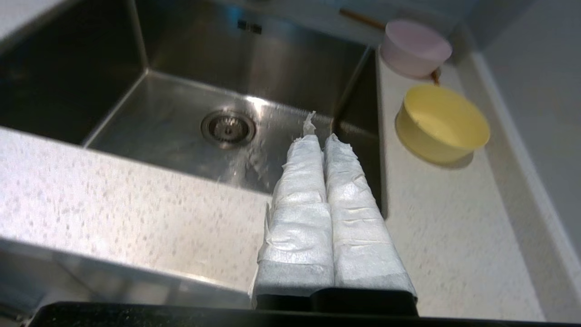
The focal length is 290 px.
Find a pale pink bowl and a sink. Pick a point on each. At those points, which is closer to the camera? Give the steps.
Pale pink bowl: at (416, 47), depth ≈ 50.4 cm
Sink: at (181, 123), depth ≈ 63.7 cm
Comparison: 50.4 < 63.7
Closer to the camera: pale pink bowl
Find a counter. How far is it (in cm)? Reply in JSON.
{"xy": [444, 236], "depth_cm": 32.1}
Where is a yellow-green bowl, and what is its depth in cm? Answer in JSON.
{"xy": [442, 123], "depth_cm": 42.3}
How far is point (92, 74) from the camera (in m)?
0.538
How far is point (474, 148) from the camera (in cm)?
35.5
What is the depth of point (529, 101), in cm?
39.8
